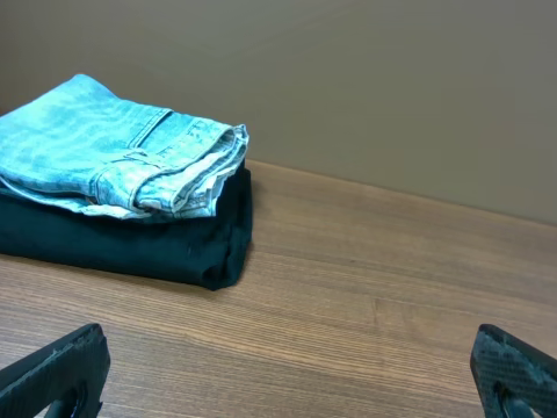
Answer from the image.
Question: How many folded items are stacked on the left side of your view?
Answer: There are two folded items in the stack.

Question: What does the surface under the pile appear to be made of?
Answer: Wood or wood-effect laminate

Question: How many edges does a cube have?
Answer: Twelve edges

Question: Guess how far the surface at (480,285) is from the lens. In cm, please.
Answer: Estimated at 43.5 cm.

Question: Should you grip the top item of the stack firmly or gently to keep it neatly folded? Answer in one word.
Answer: Gently

Question: Could you figure out which of the folded black garment seen at (154,249) and the surface at (550,98) is farther away?
Answer: The more distant is the surface at (550,98).

